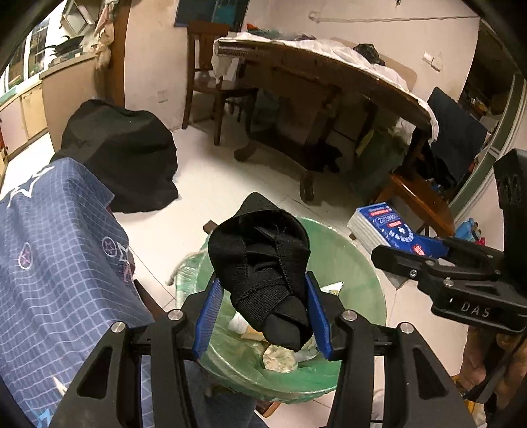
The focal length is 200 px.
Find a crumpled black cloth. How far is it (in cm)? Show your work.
Position in the image: (263, 260)
Endpoints: (236, 310), (308, 238)
Span in the image = sqrt((308 - 236)**2 + (310 - 238)**2) = 102 px
Real span ~ 5.5 cm
Distance from the camera = focal length * real span / span in the image = 200 * 5.5 / 102 = 10.8 cm
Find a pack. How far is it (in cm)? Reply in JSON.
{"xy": [385, 230], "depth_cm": 13.8}
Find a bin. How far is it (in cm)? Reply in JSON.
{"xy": [356, 263], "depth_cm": 27.3}
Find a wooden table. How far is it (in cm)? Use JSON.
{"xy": [329, 69], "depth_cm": 42.5}
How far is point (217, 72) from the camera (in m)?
0.80
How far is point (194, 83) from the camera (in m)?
1.20
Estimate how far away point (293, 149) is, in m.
1.08
